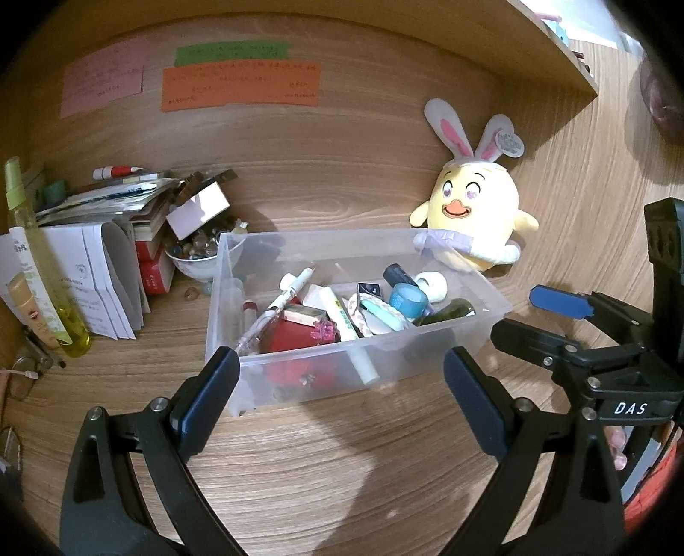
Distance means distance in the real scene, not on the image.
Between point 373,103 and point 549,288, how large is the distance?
1.063 feet

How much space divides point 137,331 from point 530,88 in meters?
0.65

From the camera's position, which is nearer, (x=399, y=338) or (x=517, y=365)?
(x=399, y=338)

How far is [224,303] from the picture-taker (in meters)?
0.20

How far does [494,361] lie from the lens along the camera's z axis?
249mm

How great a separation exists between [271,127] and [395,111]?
0.601ft

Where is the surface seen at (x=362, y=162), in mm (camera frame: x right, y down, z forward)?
(31, -172, 368)

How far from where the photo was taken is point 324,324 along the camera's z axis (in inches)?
9.34

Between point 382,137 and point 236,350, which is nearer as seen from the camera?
point 236,350

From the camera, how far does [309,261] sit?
301 millimetres

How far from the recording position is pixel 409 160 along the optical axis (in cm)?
38.9

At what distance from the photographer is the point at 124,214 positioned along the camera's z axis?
0.17 m

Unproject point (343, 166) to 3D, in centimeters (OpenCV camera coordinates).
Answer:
(0.2, -16.2, 36.2)

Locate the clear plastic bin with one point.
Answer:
[491, 306]

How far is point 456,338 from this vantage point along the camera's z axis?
0.682 feet

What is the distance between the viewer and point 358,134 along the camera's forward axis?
13.36 inches

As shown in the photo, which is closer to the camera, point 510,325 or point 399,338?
point 510,325

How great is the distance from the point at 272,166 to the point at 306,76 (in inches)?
5.27

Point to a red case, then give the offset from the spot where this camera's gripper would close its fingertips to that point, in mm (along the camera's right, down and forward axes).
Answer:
(295,338), offset (-40, 19, 90)
